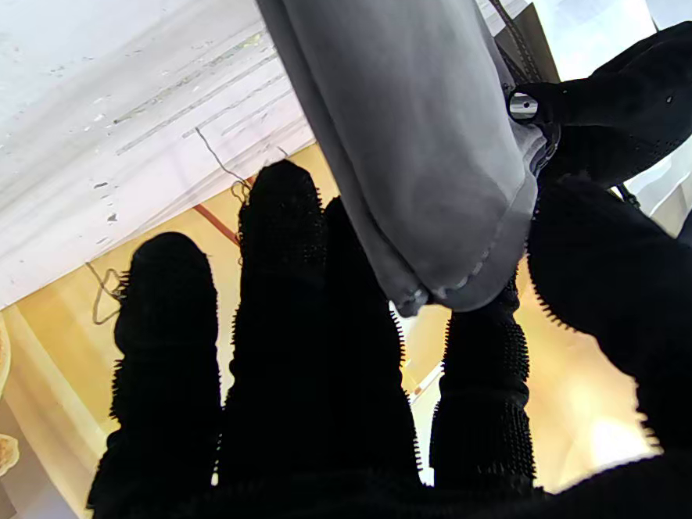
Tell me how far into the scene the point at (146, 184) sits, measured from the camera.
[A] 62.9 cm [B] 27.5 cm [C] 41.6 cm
[C] 41.6 cm
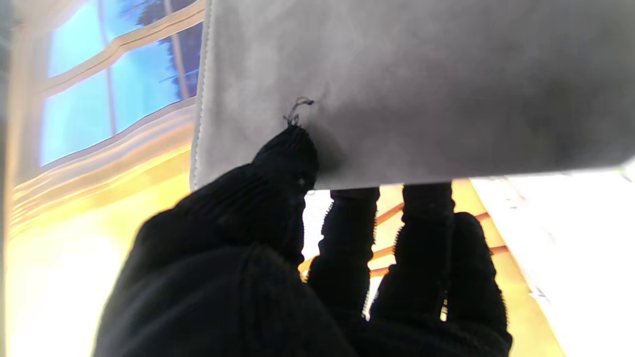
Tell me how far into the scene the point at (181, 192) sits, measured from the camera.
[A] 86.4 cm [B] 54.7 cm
[B] 54.7 cm
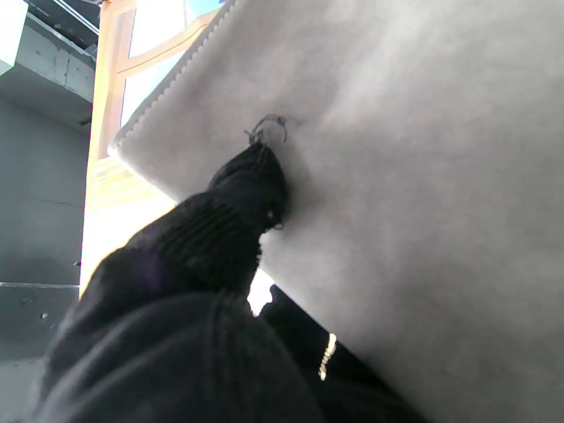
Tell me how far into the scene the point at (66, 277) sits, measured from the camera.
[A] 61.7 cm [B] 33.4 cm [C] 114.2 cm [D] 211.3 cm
[D] 211.3 cm
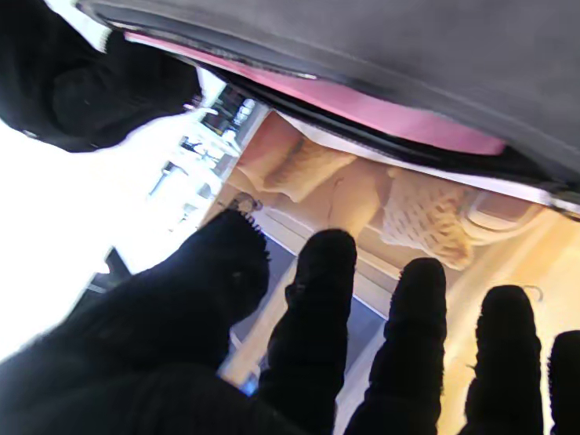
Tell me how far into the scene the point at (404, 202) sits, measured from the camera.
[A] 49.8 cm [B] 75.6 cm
[B] 75.6 cm
